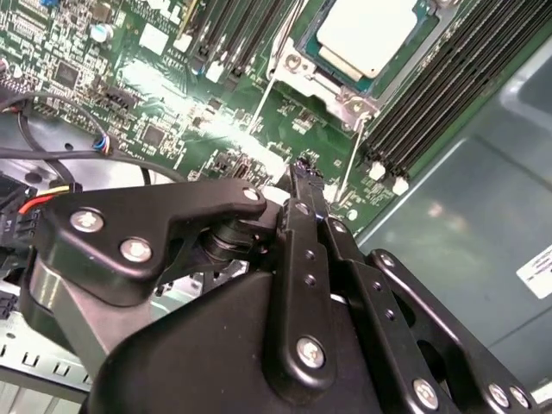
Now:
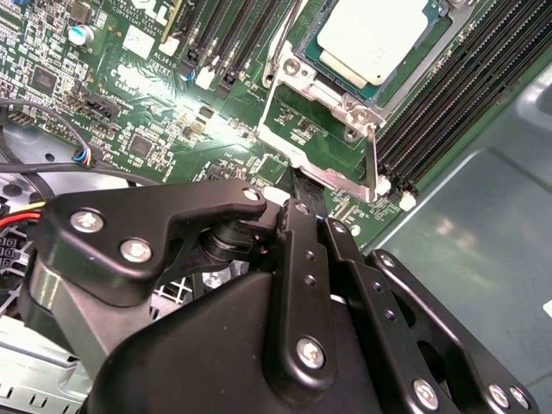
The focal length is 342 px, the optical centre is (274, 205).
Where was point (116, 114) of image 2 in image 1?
[132, 105]
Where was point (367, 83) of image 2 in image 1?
[363, 76]
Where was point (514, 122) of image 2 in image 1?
[498, 112]
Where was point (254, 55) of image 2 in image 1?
[258, 51]
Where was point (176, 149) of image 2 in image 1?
[186, 138]
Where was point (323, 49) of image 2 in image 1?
[322, 45]
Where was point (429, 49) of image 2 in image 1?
[419, 45]
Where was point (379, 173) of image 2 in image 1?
[374, 160]
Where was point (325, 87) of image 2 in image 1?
[324, 80]
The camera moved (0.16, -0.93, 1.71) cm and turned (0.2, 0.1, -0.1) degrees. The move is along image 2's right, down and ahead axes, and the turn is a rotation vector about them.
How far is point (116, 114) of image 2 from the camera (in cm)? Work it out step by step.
In image 1: (132, 105)
Lens distortion: small
With the camera's turn undone = (132, 105) rotated by (-0.2, -0.1, 0.1) degrees = (132, 106)
Parallax in x = 132 - 116 = 16 px
Pixels from centre = 132 - 274 = -142 px
Depth = (focal length * move right - pixels from centre * move ahead) / parallax = (342 * 0.16 - (-142) * 1.71) / 16 = (54.72 - (-242.82)) / 16 = 297.54 / 16 = 18.6 cm
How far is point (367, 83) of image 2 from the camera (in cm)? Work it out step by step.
In image 1: (363, 76)
Lens distortion: small
With the camera's turn undone = (363, 76) rotated by (-0.2, -0.1, 0.1) degrees = (362, 78)
Parallax in x = 362 - 367 = -5 px, too small to triangulate
Estimated depth: about 17.9 cm
